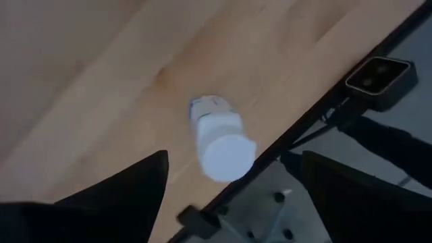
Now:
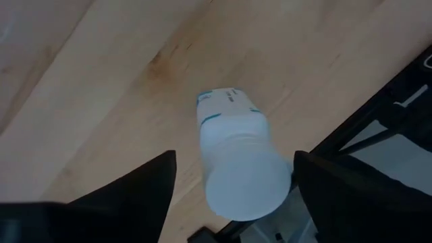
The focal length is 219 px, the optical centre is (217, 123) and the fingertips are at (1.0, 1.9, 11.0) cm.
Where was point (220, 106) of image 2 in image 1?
[209, 108]
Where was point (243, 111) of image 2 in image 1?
[225, 111]
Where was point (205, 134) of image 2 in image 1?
[201, 126]
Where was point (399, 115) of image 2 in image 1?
[334, 116]
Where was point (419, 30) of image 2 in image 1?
[345, 58]
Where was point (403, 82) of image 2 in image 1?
[336, 93]
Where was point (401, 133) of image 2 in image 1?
[335, 129]
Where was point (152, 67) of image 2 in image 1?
[158, 77]
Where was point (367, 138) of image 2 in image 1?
[312, 133]
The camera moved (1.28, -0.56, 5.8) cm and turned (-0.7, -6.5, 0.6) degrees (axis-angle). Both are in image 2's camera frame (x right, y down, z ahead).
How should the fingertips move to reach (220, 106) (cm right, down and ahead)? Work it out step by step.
Match in image 1: (209, 108)
Lens distortion: small
With the camera's turn undone = (209, 108) rotated by (0.7, 6.5, -0.6) degrees = (234, 105)
Parallax in x = 234 - 220 = 14 px
Pixels from centre = 234 - 217 = 17 px
Depth = (focal length * move right - pixels from centre * move ahead) / parallax = (219 * 1.28 - 17 * 5.8) / 14 = (280.32 - 98.6) / 14 = 181.72 / 14 = 13.0 cm
Right of the camera = (x - centre x) * depth / focal length = (220 - 217) * 13.0 / 219 = 0.2 cm
Down from the camera = (y - centre y) * depth / focal length = (106 - 123) * 13.0 / 219 = -1.0 cm
Offset = (right, down, depth) - fingertips = (0.2, -1.0, 13.0) - (1.0, 1.9, 11.0) = (-0.8, -2.9, 2.0) cm
Is that point where the fingertips would close? no
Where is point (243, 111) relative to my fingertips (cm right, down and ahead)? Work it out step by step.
Match in image 1: (225, 111)
Lens distortion: small
With the camera's turn undone = (225, 111) rotated by (0.7, 6.5, -0.6) degrees = (250, 108)
Parallax in x = 250 - 243 = 7 px, too small to triangulate
Depth ≈ 11.6 cm
Right of the camera = (x - centre x) * depth / focal length = (243 - 217) * 11.6 / 219 = 1.4 cm
Down from the camera = (y - centre y) * depth / focal length = (111 - 123) * 11.6 / 219 = -0.6 cm
Offset = (right, down, depth) - fingertips = (1.4, -0.6, 11.6) - (1.0, 1.9, 11.0) = (0.4, -2.5, 0.6) cm
Is that point where the fingertips would close? no
